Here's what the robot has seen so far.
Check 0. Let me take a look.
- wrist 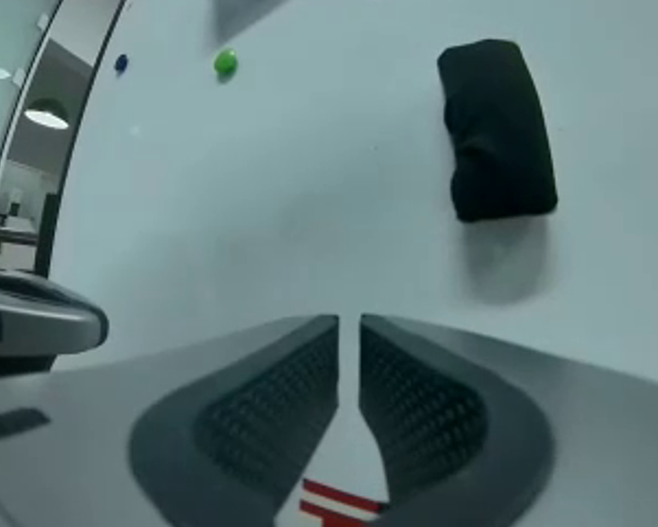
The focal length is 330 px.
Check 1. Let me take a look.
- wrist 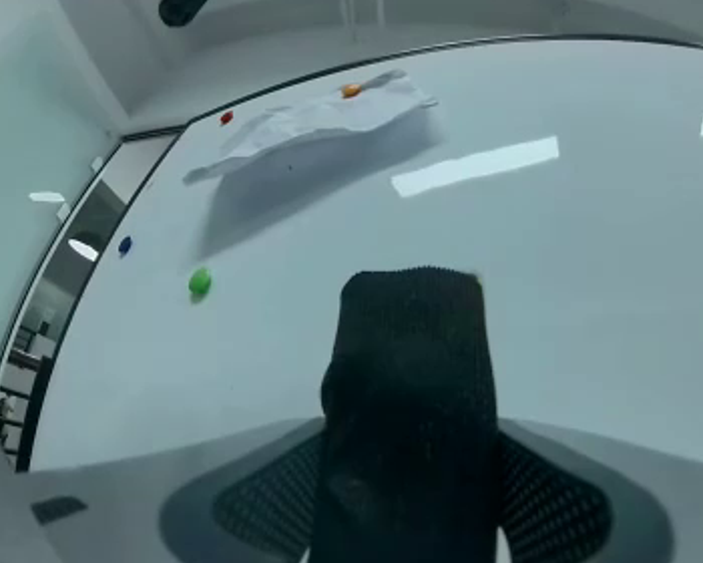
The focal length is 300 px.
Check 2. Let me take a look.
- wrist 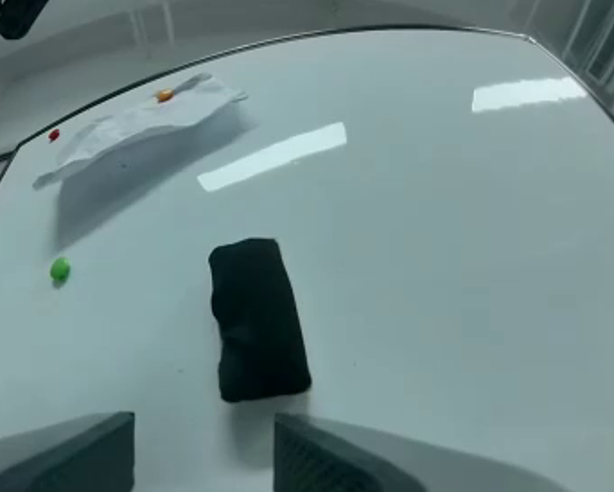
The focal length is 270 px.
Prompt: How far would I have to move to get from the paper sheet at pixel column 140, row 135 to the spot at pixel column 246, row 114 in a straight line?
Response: 140 millimeters

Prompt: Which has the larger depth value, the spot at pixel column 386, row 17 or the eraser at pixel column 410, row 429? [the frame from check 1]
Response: The spot at pixel column 386, row 17

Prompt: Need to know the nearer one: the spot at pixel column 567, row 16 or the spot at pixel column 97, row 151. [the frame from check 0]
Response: The spot at pixel column 567, row 16

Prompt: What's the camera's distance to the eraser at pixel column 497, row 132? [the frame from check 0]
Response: 156 millimeters

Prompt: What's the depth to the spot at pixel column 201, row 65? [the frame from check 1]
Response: 1957 millimeters

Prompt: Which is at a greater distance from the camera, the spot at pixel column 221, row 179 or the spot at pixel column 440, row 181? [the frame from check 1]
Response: The spot at pixel column 221, row 179

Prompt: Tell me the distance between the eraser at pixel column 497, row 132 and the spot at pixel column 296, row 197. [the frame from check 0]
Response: 158 millimeters

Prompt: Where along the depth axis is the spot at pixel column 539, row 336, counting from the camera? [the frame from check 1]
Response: 164 millimeters

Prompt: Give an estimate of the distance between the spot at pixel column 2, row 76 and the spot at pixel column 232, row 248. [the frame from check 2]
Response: 3019 millimeters

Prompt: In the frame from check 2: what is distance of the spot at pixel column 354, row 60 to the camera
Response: 401 millimeters

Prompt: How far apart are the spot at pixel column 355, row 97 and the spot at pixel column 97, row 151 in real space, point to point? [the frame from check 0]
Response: 405 millimeters

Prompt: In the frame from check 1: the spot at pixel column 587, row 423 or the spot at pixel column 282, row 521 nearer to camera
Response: The spot at pixel column 282, row 521

